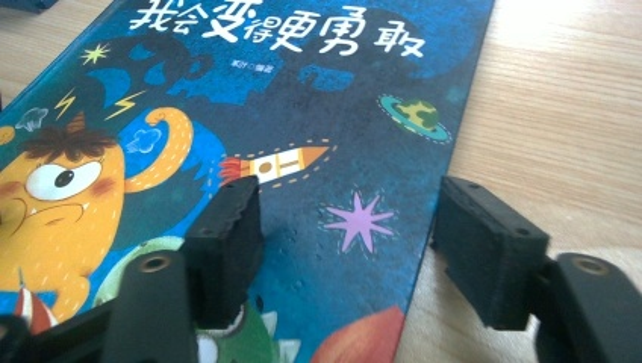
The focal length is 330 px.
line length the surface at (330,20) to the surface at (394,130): 8 cm
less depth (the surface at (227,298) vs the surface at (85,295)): the surface at (227,298)
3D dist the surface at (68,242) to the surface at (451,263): 13 cm
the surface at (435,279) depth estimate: 10 cm
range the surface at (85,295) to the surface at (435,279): 11 cm
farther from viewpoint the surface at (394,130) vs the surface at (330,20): the surface at (330,20)
